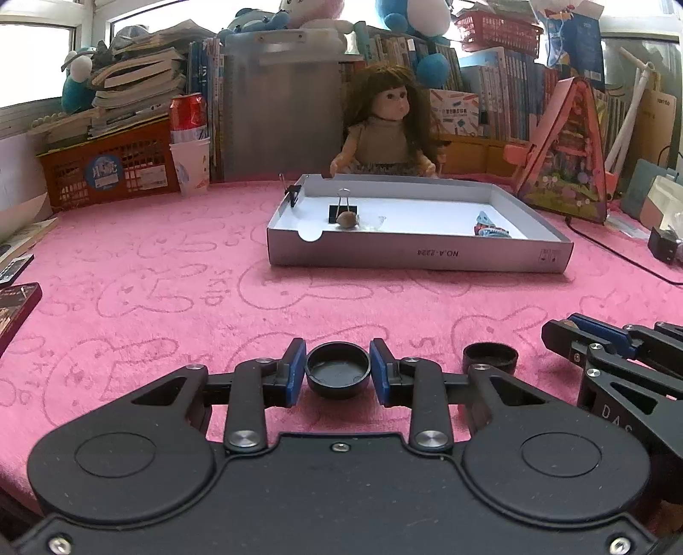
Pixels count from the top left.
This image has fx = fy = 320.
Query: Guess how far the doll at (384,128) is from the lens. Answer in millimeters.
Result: It's 507 mm away.
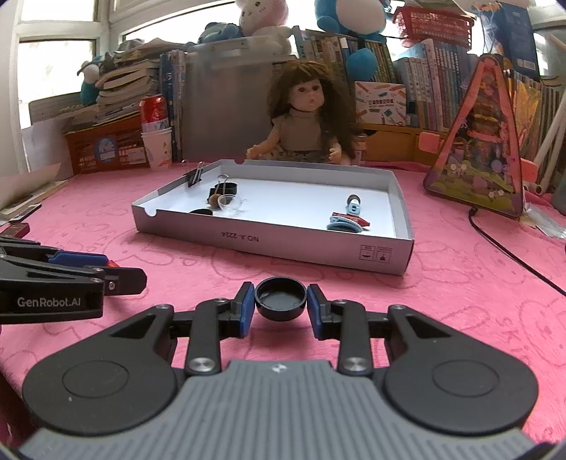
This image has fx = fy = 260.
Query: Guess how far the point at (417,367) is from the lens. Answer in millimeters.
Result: It's 51 mm away.
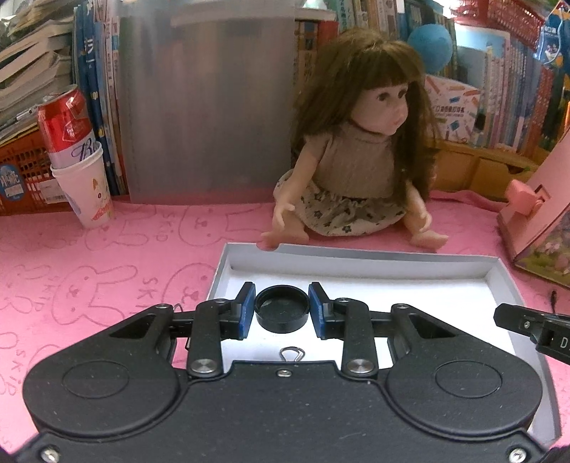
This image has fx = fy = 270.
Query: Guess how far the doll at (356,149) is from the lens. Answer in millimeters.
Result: It's 266 mm away.
